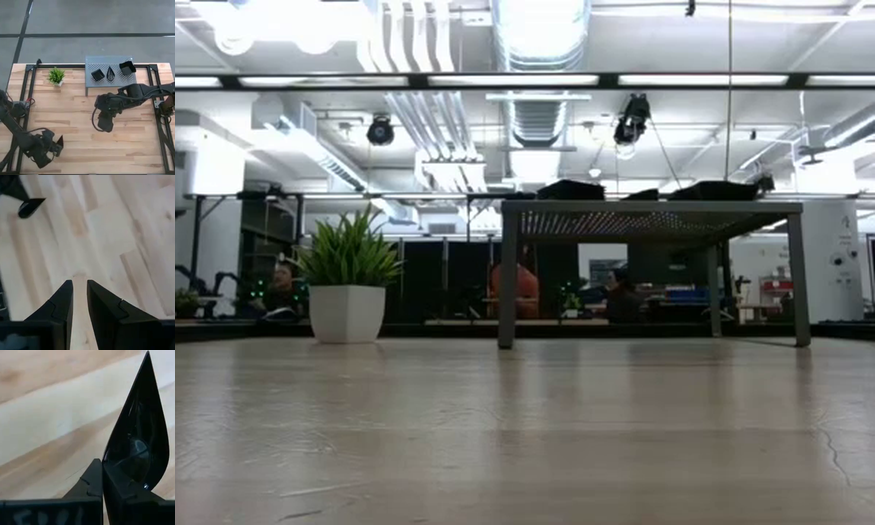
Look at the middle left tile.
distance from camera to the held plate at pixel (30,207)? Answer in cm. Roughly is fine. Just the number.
39

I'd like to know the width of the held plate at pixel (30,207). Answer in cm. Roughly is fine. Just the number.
4

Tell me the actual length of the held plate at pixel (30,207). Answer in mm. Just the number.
64

